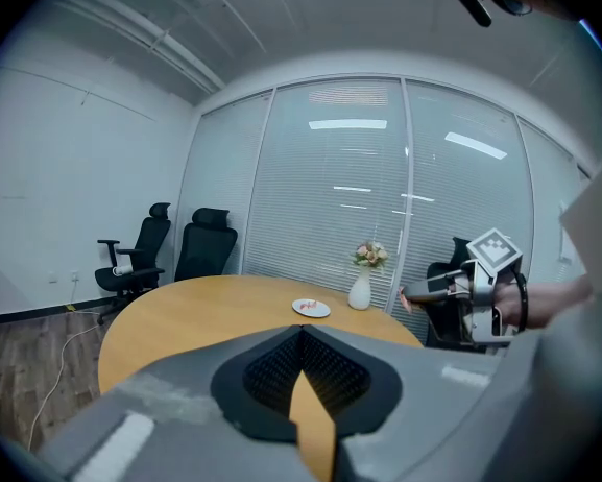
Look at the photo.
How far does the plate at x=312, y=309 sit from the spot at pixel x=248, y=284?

Around 37.0 centimeters, point to point.

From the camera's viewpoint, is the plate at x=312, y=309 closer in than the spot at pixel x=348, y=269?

yes

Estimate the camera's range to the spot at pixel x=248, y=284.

It's roughly 78.2 centimeters from the lens.

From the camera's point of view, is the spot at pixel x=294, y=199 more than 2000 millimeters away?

no

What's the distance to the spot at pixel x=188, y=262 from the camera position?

Roughly 108.5 centimeters.

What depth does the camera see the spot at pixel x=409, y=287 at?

About 22.8 centimeters.

